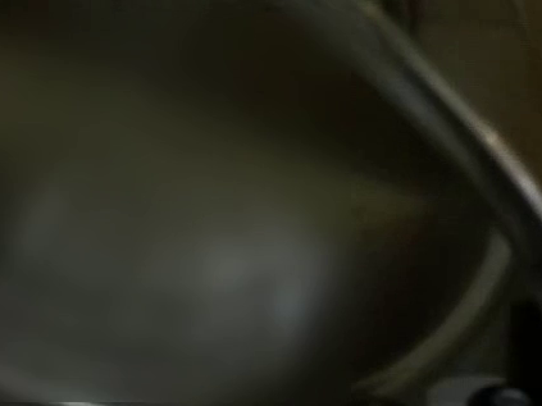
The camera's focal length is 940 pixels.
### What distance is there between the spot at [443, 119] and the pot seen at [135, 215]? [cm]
Looks like 14.5 centimeters.

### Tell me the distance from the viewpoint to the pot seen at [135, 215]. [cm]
That's 25.1 centimeters.

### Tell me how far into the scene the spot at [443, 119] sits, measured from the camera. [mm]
Close to 119 millimeters.

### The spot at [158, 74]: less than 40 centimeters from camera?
yes

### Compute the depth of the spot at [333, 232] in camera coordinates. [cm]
The depth is 23.8 centimeters.

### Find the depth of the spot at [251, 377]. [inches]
10.5 inches.

